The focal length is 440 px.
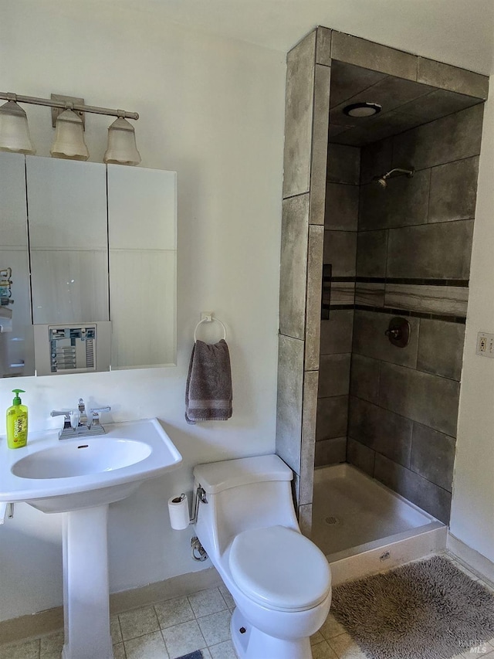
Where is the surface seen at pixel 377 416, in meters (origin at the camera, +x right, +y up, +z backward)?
(0.86, -0.57, -2.88)

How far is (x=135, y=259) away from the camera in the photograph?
1.76 metres

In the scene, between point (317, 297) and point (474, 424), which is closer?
point (317, 297)

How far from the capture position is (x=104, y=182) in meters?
1.68

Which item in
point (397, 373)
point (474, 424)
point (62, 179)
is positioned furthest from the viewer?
point (397, 373)

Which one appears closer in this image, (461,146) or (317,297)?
(317,297)

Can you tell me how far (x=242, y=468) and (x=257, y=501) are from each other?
0.16 meters

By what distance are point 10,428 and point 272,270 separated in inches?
50.1

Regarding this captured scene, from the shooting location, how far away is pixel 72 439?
5.48 ft

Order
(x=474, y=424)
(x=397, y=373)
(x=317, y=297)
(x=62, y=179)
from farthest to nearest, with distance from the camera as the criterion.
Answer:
(x=397, y=373), (x=474, y=424), (x=317, y=297), (x=62, y=179)

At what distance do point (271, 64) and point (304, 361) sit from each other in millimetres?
1330

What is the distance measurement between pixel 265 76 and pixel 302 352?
124 centimetres

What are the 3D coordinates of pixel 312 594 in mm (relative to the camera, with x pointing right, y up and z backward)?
(220, -883, -1452)

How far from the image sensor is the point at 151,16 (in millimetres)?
1717

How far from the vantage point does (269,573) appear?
5.09ft

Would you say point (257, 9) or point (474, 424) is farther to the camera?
point (474, 424)

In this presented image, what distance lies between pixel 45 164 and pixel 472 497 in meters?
2.50

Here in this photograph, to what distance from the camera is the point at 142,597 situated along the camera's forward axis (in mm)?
1974

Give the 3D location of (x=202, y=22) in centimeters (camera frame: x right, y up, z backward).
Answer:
(-18, 123, -175)

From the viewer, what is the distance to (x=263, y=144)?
1.98m

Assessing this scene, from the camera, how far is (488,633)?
6.14ft

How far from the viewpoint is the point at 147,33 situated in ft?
5.66

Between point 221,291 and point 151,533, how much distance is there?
1.14 metres
